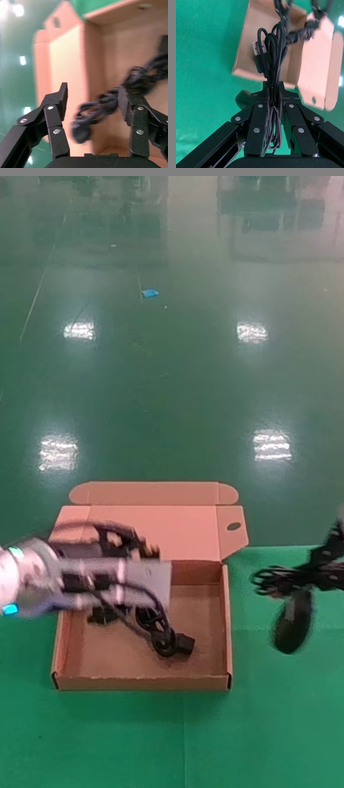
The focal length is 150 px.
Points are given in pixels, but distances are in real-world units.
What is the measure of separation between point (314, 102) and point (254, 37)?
28.4cm

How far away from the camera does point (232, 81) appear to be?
416 millimetres

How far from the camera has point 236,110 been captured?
412 millimetres

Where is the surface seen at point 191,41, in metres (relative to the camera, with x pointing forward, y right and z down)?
(0.388, -0.172, -0.107)

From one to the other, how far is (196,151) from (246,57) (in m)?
0.38

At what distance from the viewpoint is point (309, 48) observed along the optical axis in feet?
1.61

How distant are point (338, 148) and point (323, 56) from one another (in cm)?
51.4

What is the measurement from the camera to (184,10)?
389mm

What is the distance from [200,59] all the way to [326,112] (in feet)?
1.44

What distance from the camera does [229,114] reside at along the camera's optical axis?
405 mm

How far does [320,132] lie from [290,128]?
0.02m

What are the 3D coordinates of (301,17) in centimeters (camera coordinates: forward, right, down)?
(48.3, 13.3, -21.4)

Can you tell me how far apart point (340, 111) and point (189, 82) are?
51.6 cm

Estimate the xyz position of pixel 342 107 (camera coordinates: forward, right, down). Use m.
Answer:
(0.560, 0.308, 0.090)

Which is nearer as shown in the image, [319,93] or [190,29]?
[190,29]

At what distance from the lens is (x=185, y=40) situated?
38.3cm

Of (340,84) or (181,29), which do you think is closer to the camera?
(181,29)

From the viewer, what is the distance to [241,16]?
1.459ft

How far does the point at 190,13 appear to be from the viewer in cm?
39.3

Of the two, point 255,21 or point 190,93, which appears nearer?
point 190,93

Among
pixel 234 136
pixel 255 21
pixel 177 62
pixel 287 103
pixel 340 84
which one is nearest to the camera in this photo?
pixel 234 136

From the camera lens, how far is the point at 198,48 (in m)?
0.39

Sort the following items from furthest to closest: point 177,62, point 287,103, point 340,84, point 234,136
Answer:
point 340,84 > point 177,62 > point 287,103 > point 234,136
